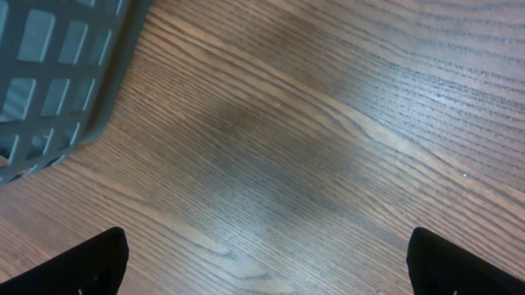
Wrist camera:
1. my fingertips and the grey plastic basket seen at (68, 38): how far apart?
16.8 centimeters
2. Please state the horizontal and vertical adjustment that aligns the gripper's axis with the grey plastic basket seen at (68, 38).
11.8 centimeters left, 6.2 centimeters up
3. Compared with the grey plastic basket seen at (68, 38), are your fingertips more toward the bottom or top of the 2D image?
bottom
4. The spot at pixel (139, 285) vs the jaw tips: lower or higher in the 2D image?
lower
